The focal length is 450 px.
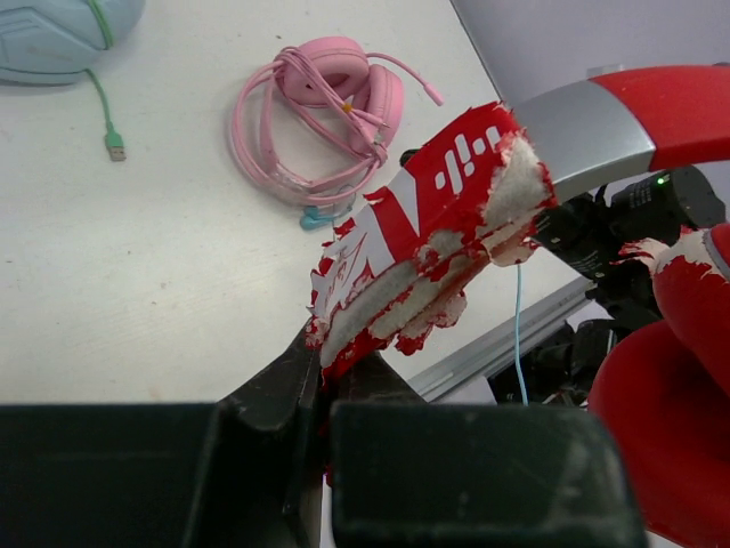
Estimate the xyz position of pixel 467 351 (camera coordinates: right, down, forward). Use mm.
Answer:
(149, 98, 601)

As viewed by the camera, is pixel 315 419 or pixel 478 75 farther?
pixel 478 75

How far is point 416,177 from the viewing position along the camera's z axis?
0.084m

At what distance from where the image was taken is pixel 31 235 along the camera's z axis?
40.0 centimetres

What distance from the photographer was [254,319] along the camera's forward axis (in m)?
0.476

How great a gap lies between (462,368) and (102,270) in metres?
0.434

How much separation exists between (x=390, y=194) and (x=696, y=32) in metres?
0.770

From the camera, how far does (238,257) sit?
487 mm

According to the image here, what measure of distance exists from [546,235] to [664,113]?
32.6 centimetres

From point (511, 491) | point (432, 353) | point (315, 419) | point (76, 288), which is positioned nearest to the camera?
point (511, 491)

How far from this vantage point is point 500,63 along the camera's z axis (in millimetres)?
845

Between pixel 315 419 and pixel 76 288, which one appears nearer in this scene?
pixel 315 419

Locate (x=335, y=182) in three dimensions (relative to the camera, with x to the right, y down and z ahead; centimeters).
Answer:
(-2.4, -11.2, 52.1)

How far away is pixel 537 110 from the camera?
7.3cm

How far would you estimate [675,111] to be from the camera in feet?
0.219

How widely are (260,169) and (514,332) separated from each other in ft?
1.373

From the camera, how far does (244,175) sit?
0.517 m

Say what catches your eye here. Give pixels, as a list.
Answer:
- cable [517,336]
